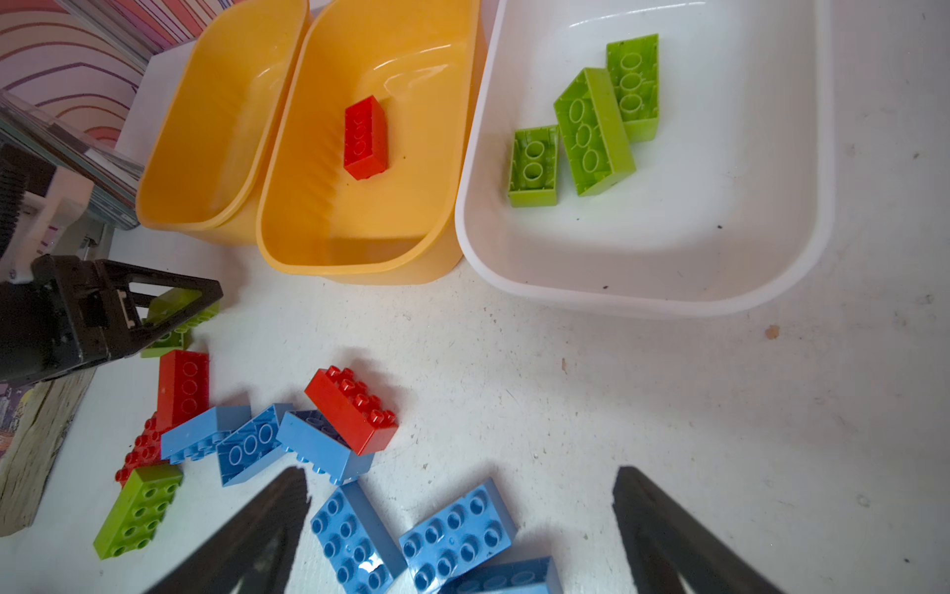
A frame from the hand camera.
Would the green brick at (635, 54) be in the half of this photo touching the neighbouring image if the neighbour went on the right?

Yes.

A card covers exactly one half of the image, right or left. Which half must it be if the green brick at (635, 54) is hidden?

Right.

